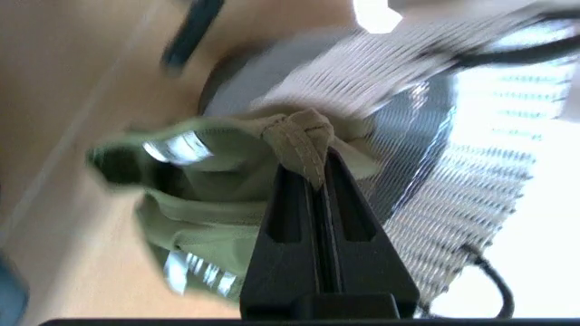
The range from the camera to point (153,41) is 19 inches.
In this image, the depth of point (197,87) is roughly 22 inches.
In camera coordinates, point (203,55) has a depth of 21 inches.
